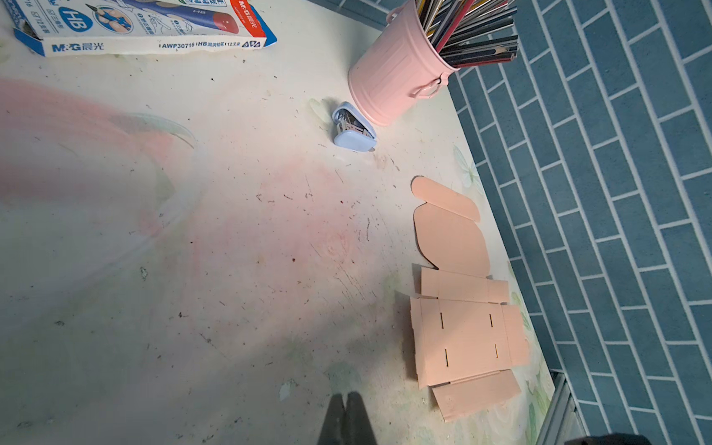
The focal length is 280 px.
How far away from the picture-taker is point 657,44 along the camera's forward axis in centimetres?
48.6

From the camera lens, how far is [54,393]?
14.4cm

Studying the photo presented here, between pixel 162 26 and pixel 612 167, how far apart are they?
692mm

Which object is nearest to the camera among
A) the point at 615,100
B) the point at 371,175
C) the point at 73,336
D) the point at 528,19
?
the point at 73,336

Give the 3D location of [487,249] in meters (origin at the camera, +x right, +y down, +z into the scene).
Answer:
(0.253, 0.052, 0.557)

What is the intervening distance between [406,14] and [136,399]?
41.2 centimetres

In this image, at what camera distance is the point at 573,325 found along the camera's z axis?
0.61 metres

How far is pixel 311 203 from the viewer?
30.2 centimetres

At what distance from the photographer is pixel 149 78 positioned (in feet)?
0.76

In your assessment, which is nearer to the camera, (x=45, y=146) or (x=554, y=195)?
(x=45, y=146)

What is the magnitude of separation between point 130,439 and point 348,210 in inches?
10.12

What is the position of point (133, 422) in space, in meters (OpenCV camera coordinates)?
(-0.138, 0.115, 0.160)

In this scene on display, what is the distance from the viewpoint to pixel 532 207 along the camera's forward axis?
0.63 metres

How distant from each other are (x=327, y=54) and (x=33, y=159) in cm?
32.5

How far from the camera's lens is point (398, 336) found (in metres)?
0.33

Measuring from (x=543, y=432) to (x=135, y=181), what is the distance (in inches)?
27.62

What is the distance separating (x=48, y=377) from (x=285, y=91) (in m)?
0.29

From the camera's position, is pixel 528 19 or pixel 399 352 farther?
pixel 528 19

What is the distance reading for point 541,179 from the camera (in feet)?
2.01

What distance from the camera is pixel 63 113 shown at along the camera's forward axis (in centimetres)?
18.7

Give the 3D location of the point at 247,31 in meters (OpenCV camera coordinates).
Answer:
(-0.110, -0.178, 0.293)

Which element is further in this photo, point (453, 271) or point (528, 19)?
point (528, 19)

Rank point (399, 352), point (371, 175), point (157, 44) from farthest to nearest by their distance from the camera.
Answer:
point (371, 175) > point (399, 352) > point (157, 44)
